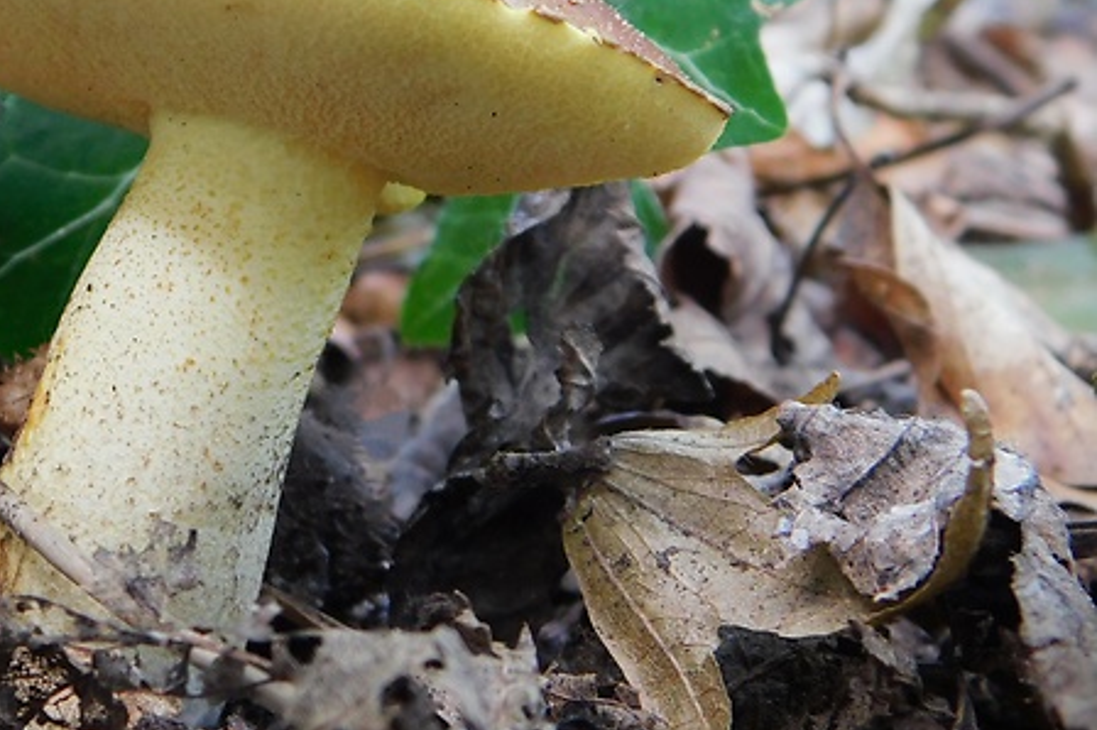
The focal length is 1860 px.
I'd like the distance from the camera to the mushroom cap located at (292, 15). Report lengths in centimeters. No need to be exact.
Roughly 14 cm from the viewpoint.
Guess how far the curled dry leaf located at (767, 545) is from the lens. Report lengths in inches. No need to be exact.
6 in from the camera.
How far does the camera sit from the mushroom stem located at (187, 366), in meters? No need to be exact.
That's 0.15 m.
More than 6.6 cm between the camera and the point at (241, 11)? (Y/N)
Y
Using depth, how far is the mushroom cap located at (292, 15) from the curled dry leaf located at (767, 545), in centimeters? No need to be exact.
They're about 6 cm apart.
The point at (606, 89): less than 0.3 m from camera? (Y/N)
Y
